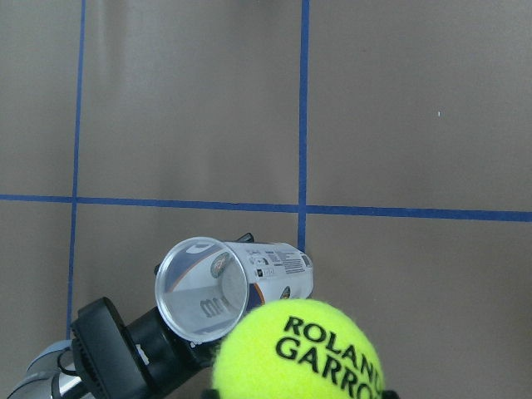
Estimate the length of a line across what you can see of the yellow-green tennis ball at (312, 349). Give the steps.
Actual size: about 5.9 cm
Opposite edges: (220, 349), (373, 349)
Apparent size = 373 - 220 = 153 px
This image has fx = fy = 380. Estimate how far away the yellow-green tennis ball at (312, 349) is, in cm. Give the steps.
Depth = focal length * actual size / apparent size = 380 * 5.9 / 153 = 14.7 cm
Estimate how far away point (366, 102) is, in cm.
44.6
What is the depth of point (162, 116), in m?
0.57
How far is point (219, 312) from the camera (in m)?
0.34
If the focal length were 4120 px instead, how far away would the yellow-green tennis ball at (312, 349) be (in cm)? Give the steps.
Depth = focal length * actual size / apparent size = 4120 * 5.9 / 153 = 158.9 cm
